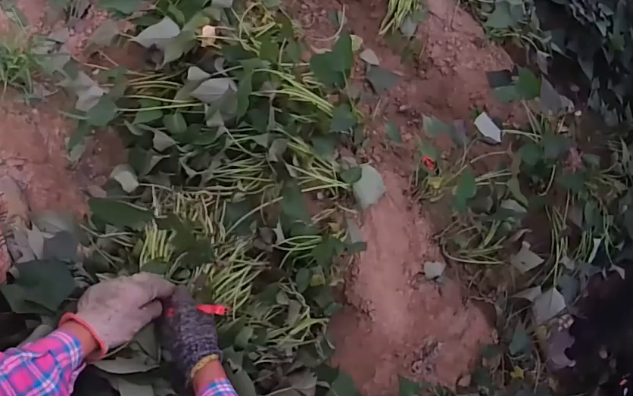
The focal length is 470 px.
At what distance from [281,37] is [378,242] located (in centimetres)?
40.7

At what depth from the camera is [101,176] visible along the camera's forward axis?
2.693 feet

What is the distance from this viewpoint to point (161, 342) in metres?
0.588

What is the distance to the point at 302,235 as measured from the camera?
71.7cm

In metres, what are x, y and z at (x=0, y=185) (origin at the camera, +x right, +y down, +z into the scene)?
(-0.512, -0.002, 0.638)

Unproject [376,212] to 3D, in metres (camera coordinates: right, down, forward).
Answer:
(0.109, 0.028, 0.837)

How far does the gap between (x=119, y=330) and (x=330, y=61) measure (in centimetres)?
51.0

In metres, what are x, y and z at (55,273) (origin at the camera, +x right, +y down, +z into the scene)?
(-0.329, 0.113, 0.536)

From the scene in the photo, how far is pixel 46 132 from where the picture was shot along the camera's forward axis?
77.7 cm

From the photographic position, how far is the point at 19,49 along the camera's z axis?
29.26 inches

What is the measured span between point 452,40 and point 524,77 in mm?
210

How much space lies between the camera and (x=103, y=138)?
83.7 cm

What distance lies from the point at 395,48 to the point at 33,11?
861 mm

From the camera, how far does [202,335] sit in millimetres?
554

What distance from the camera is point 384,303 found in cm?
81.0

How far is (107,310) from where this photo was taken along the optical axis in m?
0.500
